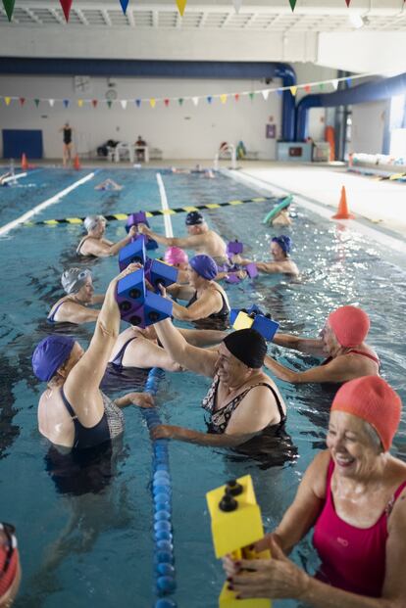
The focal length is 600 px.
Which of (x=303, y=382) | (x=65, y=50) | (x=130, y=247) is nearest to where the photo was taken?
(x=130, y=247)

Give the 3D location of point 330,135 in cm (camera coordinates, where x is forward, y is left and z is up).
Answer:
(3431, -736, 970)

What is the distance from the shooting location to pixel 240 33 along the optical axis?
2428 centimetres

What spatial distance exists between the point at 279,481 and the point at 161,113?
104ft

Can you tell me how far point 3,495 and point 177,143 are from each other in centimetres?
3177

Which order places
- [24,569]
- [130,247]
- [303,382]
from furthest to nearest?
[303,382] → [130,247] → [24,569]

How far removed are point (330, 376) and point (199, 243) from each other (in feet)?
14.8

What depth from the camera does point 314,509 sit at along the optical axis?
2.18 metres

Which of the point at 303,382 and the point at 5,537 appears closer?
the point at 5,537

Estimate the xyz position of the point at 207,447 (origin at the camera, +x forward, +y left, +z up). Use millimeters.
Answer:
(3646, -27, -881)

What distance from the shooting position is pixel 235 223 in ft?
40.7

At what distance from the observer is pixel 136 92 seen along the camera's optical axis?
105 feet

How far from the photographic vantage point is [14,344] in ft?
18.3

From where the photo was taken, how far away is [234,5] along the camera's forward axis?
37.0 feet

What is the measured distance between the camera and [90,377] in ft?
9.68

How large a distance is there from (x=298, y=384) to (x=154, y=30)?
902 inches

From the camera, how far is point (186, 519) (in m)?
3.08

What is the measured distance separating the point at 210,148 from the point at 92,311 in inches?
1152

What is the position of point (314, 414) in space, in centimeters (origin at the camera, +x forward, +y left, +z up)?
(419, -78, -78)

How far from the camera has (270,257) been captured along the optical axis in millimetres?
9328

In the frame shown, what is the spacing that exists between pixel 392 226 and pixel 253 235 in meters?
2.58

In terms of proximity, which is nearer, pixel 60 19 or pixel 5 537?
pixel 5 537

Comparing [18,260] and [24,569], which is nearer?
[24,569]
